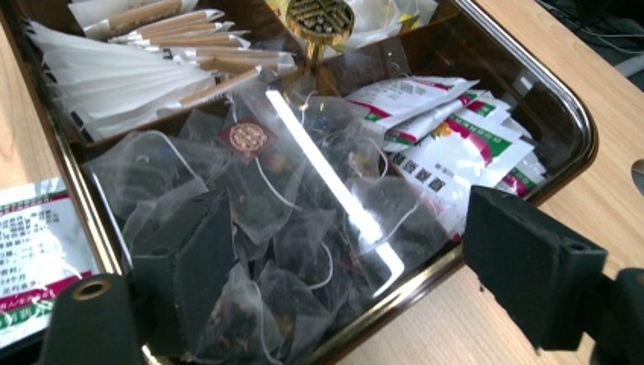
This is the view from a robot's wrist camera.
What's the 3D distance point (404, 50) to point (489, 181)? about 11.0 cm
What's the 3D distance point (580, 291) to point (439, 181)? about 11.4 cm
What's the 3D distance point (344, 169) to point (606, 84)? about 31.4 cm
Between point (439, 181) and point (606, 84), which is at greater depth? point (606, 84)
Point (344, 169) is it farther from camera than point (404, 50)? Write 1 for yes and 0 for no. 0
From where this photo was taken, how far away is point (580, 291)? about 6.4 cm
